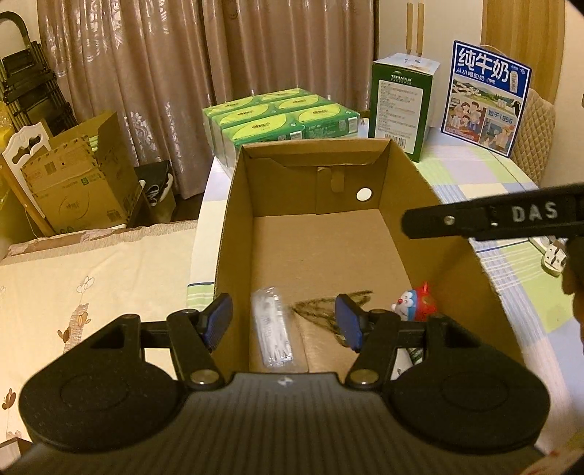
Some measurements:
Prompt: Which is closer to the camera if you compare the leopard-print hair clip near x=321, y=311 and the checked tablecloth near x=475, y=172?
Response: leopard-print hair clip

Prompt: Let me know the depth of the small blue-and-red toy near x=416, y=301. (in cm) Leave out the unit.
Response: 23.9

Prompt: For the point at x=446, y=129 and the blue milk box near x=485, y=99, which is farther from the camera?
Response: point at x=446, y=129

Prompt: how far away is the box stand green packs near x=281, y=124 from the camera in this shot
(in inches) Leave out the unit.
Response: 18.3

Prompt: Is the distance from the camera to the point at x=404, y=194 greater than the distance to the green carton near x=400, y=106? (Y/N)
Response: N.

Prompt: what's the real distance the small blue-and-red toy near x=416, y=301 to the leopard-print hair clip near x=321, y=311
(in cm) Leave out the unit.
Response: 11.5

